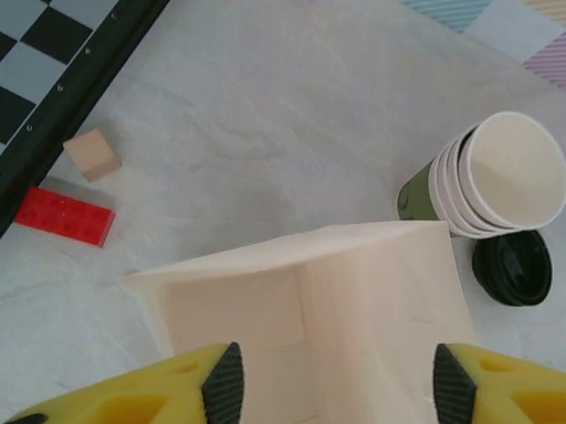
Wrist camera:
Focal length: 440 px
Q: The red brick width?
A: 3 cm
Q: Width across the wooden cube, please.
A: Best guess: 3 cm.
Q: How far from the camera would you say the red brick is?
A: The depth is 35 cm.
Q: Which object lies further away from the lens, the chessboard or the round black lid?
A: The round black lid is the farther one.
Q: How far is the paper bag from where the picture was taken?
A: Roughly 38 cm from the viewpoint.
